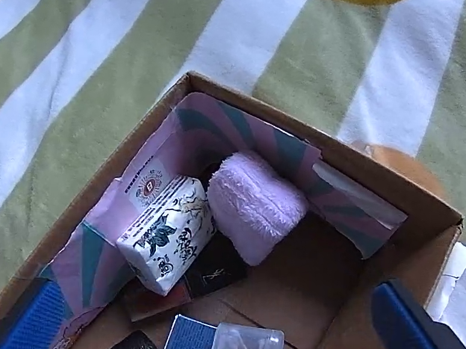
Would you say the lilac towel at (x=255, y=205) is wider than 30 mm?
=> Yes.
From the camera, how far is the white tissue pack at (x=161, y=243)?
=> 197 mm.
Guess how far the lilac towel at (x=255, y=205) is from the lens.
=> 187 mm.
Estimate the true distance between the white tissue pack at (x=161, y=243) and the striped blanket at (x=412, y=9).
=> 279 mm.
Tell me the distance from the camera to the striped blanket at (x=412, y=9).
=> 262 mm.
